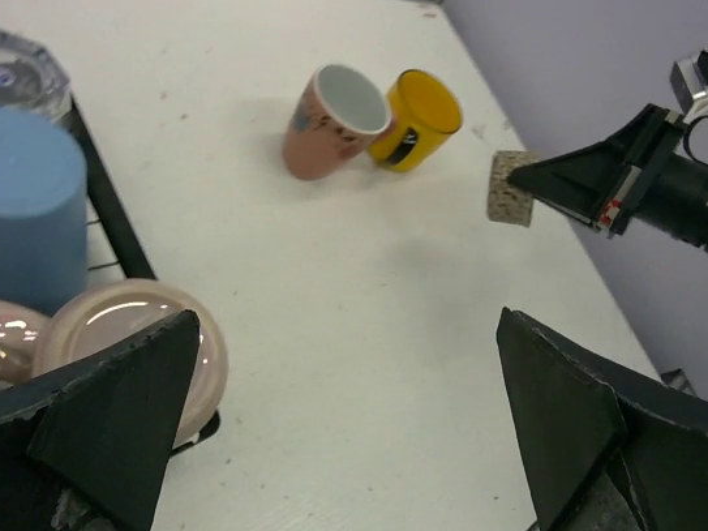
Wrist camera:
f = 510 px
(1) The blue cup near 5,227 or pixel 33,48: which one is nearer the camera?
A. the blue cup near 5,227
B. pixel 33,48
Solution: A. the blue cup near 5,227
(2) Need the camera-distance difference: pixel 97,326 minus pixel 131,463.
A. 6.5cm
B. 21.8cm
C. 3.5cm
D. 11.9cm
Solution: D. 11.9cm
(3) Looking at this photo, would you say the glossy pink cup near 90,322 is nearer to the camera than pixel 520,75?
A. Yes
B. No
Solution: A. Yes
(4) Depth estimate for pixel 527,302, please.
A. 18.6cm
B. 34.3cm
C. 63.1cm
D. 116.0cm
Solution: C. 63.1cm
